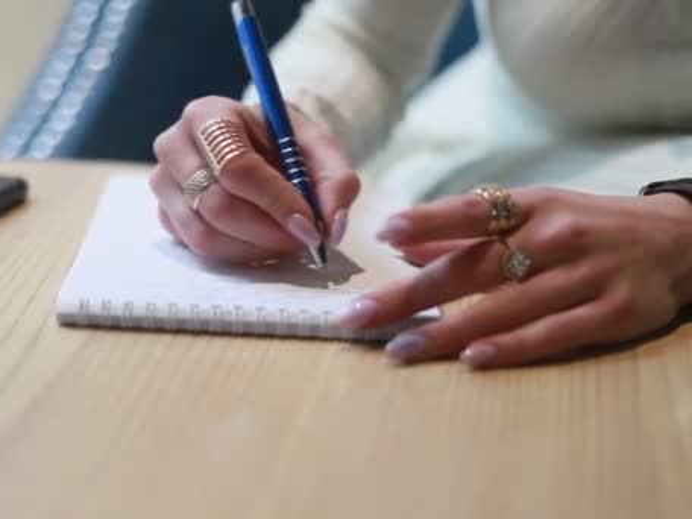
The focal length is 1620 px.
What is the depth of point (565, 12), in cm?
86.8
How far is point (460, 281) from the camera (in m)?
0.655
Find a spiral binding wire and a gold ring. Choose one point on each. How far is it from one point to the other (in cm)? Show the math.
Spiral binding wire: at (216, 320), depth ≈ 64.8 cm
Gold ring: at (222, 143), depth ≈ 69.2 cm
Difference across the image ≈ 7.4 cm
Depth difference = 69.2 − 64.8 = 4.4 cm
Straight-line distance = √(difference across the image² + depth difference²) = √(7.4² + 4.4²) = 8.6 cm
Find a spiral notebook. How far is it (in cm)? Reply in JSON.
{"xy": [213, 292], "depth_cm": 66.8}
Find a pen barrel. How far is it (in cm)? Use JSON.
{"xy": [299, 175], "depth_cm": 70.1}
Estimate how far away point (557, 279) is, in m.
0.649
